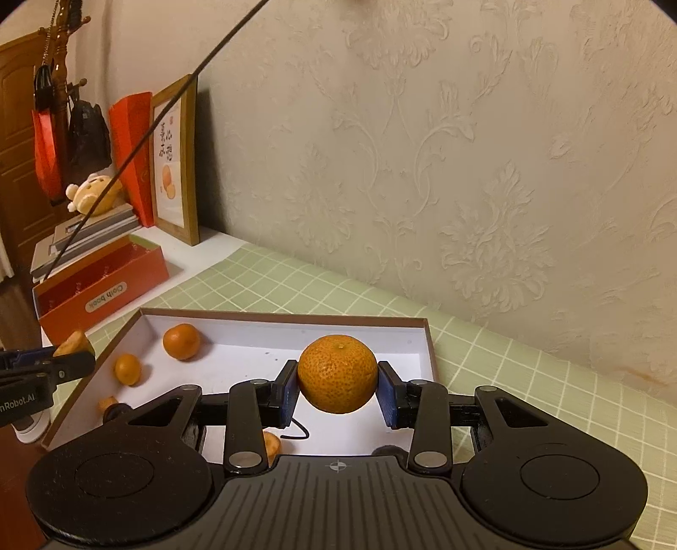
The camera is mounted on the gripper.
For this photo, is the white tray at (427,339) or the surface at (421,262) closer to the camera?
white tray at (427,339)
For this photo, is the surface at (494,312) or the surface at (181,247) closer to the camera?
surface at (494,312)
For this photo, is the surface at (365,444) or the surface at (337,33) closer to the camera?
surface at (365,444)
